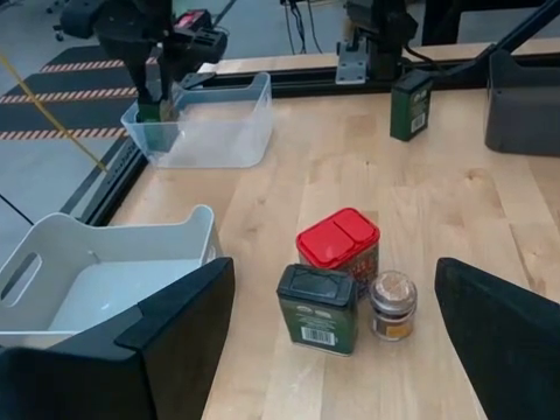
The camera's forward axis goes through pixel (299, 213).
**Question:** From the gripper camera's point of view, where exactly is the round jar? Please answer with x, y, z in millimetres using the axes x right, y down, z forward.
**Answer:** (75, 65, 300)

